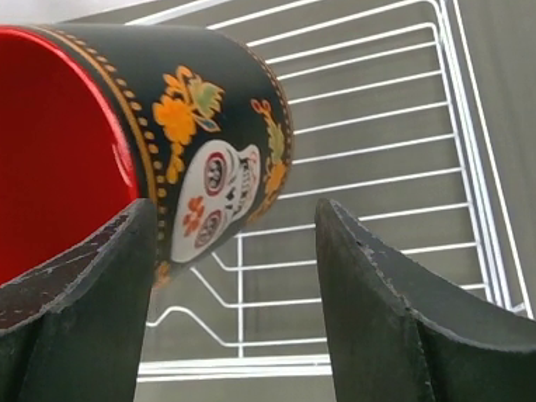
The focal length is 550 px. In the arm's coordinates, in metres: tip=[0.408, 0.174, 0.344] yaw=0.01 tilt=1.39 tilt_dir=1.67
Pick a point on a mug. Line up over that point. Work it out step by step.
Mug: pixel (49, 124)
Spot straight below the gripper: (418, 352)
Offset right in the image ≈ -0.084 m
Offset up in the image ≈ 0.052 m
Image right, in the arm's axes = (cos(yaw), sin(yaw)) = (cos(0.01), sin(0.01)) = (1.000, 0.010)
Image up, in the arm's axes = (-sin(yaw), cos(yaw)) = (-0.010, 1.000)
Move = offset right * image right + offset up * image up = -0.084 * (1.000, 0.010) + 0.052 * (-0.010, 1.000) = (-0.085, 0.051) m
New position = tip + move = (0.408, 0.174) + (-0.085, 0.051) = (0.323, 0.225) m
Distance to move = sqrt((-0.085)^2 + 0.051^2) = 0.099 m
Lined up before moving (within 0.02 m)? 0.099 >= 0.02, so no
